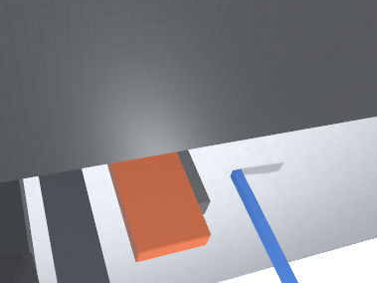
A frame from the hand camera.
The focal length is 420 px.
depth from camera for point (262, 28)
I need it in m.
0.433 meters
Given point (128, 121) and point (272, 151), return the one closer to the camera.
Point (128, 121)
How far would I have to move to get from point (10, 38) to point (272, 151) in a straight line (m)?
2.444 meters
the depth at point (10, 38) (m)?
0.337 meters
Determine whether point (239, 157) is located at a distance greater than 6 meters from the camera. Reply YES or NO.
NO
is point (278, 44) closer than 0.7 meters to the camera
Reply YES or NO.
YES
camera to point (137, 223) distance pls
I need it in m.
1.452 meters
